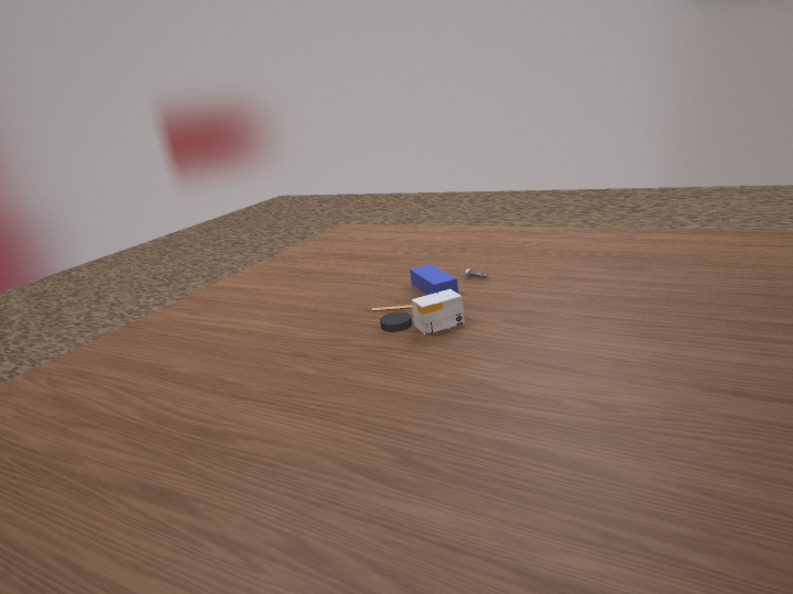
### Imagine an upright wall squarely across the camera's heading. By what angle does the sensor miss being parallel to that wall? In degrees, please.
21

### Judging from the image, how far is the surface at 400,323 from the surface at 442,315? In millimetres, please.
61

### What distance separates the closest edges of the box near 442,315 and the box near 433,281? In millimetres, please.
66

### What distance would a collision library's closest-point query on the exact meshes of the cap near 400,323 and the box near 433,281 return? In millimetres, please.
73

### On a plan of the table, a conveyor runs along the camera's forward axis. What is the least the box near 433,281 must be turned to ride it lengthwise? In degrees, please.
19

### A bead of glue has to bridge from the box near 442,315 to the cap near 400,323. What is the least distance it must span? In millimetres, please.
6

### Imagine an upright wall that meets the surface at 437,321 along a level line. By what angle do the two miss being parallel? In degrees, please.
0

